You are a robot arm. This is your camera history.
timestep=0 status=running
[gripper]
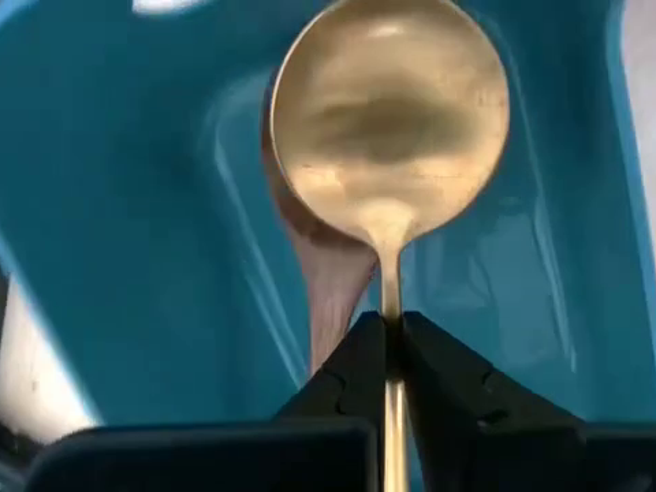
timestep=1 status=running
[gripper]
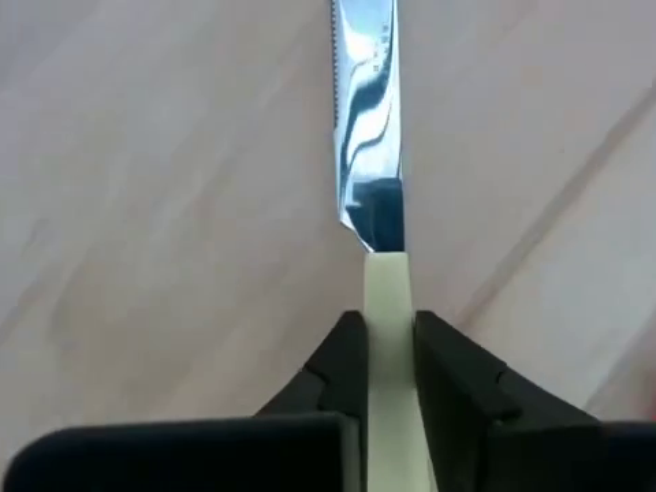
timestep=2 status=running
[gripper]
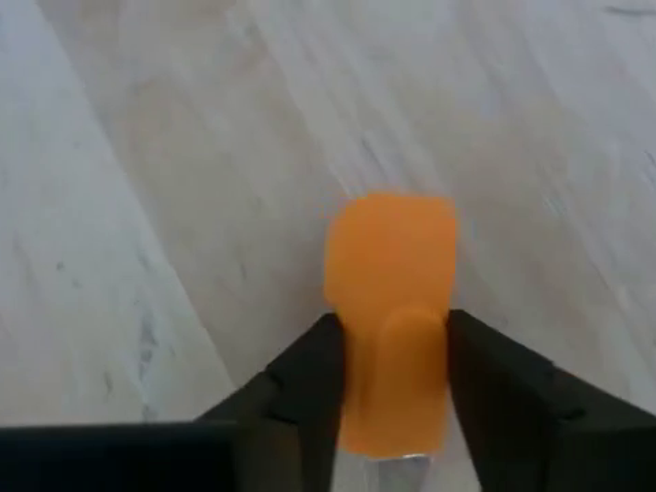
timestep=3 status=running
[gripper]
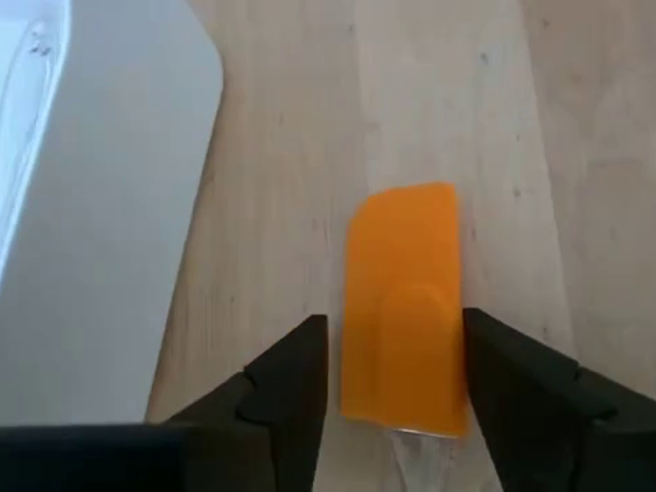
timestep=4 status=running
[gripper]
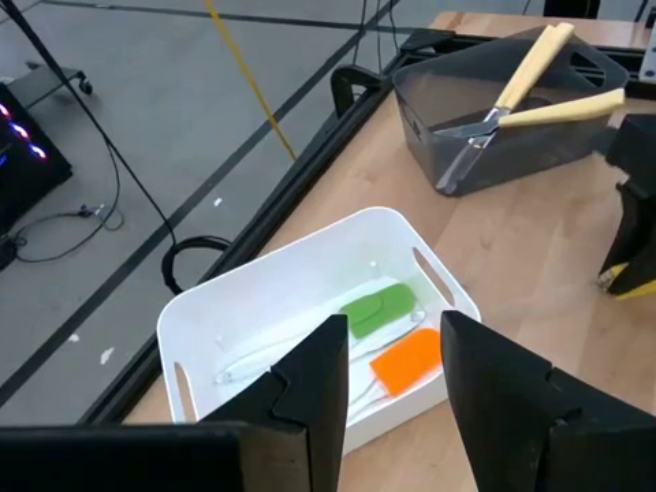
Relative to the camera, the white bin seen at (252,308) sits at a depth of 0.360 metres.
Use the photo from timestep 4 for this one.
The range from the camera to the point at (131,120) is 2.501 metres.
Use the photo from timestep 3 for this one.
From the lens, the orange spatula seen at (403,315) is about 0.097 metres away.
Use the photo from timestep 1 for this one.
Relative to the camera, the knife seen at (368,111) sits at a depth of 0.112 metres.
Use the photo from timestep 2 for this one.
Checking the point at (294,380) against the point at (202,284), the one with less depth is the point at (294,380).
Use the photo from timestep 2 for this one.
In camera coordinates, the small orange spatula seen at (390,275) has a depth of 0.089 metres.
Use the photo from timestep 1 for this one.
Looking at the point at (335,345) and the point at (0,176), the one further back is the point at (0,176).
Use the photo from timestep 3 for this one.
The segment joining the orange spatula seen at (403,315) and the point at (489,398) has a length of 0.024 metres.
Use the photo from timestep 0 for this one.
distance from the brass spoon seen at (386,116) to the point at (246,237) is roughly 0.087 metres
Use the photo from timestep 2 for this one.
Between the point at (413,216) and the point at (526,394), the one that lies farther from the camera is the point at (413,216).
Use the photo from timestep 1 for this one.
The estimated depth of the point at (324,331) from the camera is 0.128 metres.
